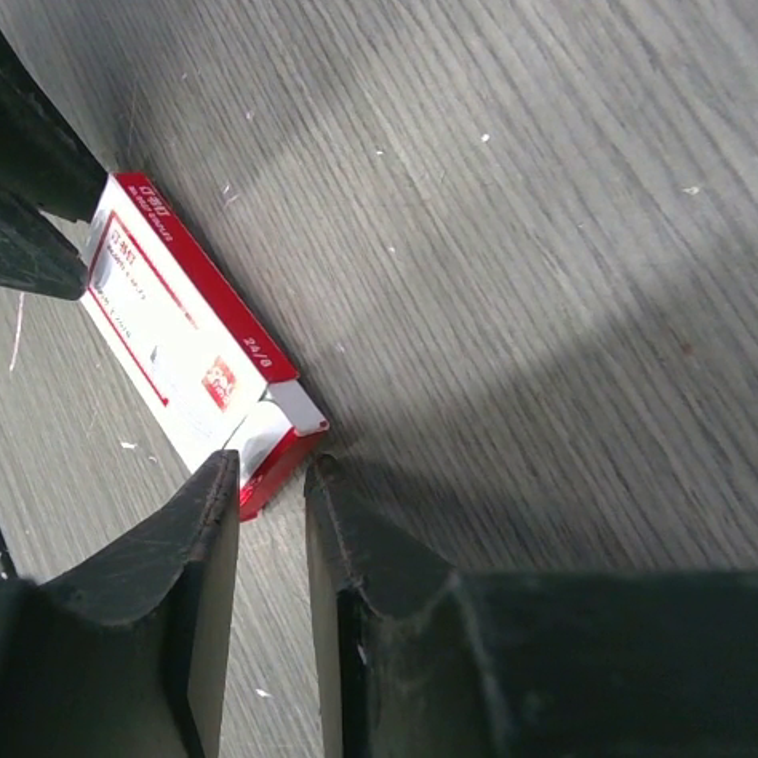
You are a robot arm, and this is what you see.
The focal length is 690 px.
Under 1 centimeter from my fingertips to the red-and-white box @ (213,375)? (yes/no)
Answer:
No.
